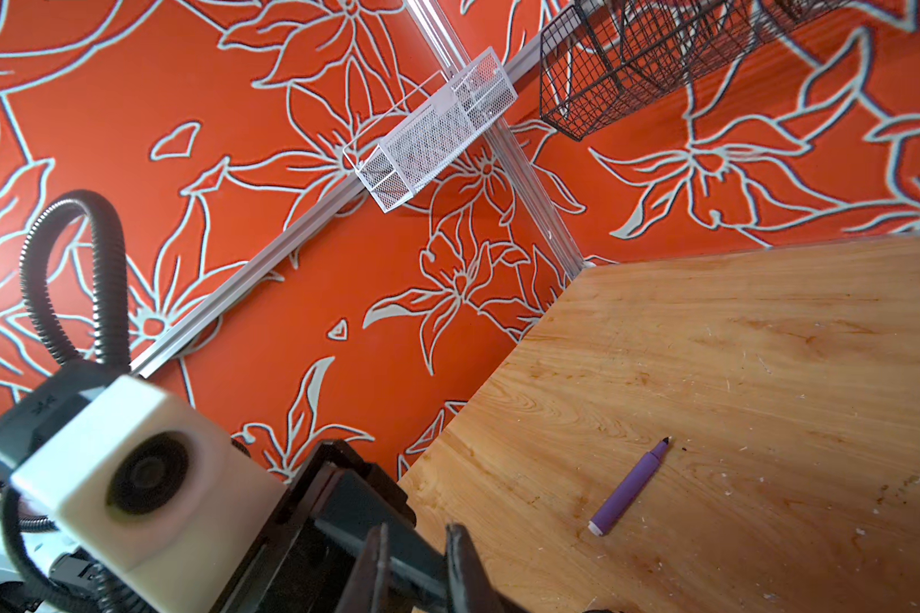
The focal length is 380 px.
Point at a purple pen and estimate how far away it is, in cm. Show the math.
Position in the image: (629, 493)
Opposite edges: (593, 533), (671, 439)
Apparent size = √((671 - 593)² + (533 - 439)²) = 122 px
Real size ≈ 12.7 cm
Distance = focal length × real size / apparent size = 380 × 12.7 / 122 = 39.6 cm
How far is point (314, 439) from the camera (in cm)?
68.1
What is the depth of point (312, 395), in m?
0.675
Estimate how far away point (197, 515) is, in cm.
11.5
